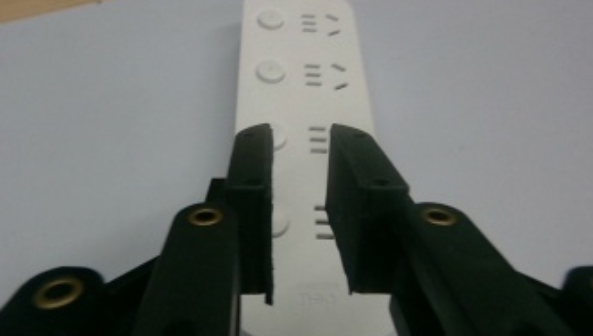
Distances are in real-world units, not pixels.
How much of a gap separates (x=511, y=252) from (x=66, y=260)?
0.214 meters

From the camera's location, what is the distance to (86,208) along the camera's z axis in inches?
7.18

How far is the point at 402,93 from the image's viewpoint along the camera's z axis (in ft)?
0.835

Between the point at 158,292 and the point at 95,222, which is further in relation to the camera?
the point at 95,222

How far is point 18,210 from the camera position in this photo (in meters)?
0.178

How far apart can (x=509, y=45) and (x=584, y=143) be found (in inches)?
3.59

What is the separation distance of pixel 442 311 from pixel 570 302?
0.022 meters

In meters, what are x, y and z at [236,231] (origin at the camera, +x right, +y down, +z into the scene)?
(-0.011, 0.012, 0.073)

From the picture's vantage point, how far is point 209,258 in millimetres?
66

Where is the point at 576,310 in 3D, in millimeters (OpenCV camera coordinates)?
(45, 23, 64)

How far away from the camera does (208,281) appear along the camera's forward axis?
0.061m

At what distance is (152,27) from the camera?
0.261 m

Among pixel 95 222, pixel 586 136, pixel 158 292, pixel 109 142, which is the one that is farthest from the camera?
pixel 586 136

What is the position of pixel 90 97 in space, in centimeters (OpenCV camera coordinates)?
(-12.2, -4.2, 22.1)

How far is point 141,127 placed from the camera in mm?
214

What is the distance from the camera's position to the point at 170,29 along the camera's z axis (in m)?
0.262

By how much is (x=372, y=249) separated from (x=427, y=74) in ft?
0.697

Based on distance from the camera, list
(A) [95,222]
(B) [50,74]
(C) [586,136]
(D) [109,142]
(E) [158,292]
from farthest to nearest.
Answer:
(C) [586,136] > (B) [50,74] > (D) [109,142] > (A) [95,222] > (E) [158,292]

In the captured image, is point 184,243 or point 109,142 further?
point 109,142

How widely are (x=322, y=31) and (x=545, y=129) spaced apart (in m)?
0.154

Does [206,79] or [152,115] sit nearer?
[152,115]

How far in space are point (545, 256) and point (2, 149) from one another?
0.941ft

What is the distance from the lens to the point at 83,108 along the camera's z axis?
216mm
